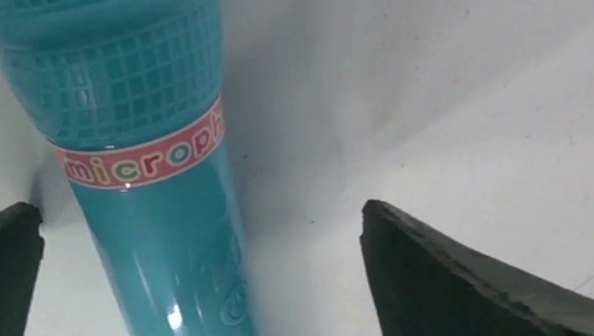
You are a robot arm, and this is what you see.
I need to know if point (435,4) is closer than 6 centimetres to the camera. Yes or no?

No.

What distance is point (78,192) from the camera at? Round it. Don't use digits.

Eleven centimetres.

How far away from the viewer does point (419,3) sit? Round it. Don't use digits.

Fifteen centimetres.

